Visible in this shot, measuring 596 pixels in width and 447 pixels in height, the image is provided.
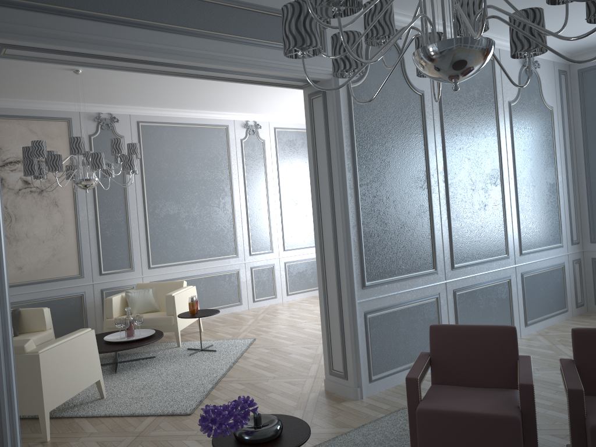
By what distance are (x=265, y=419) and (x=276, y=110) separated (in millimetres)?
5521

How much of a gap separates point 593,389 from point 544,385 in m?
1.13

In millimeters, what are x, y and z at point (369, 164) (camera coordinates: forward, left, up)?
(3669, -511, 356)

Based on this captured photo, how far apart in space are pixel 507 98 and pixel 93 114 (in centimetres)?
454

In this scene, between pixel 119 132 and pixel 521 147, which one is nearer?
pixel 521 147

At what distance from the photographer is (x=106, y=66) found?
9.23 ft

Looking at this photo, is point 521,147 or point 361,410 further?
point 521,147

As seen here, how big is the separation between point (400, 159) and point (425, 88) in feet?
2.20

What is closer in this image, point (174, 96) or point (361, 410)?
point (361, 410)

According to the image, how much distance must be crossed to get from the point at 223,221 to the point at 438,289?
370 centimetres

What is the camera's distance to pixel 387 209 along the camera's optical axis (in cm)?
376

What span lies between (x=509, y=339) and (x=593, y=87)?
387cm

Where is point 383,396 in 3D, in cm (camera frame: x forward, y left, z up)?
(355, -59, -125)

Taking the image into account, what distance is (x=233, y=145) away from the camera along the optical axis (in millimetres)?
7196

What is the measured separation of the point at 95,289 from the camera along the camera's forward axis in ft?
19.7

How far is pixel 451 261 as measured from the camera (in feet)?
13.7

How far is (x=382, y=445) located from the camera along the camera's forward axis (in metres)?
2.80

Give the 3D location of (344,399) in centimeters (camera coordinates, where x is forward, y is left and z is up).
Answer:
(354, -32, -127)

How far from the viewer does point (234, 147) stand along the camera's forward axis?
721cm

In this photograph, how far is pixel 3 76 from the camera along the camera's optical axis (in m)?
4.70

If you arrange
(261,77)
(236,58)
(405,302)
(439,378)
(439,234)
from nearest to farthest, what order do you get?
(439,378)
(236,58)
(261,77)
(405,302)
(439,234)

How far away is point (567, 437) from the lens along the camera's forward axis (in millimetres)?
2749

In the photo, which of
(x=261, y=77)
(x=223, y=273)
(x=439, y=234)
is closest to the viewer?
(x=261, y=77)
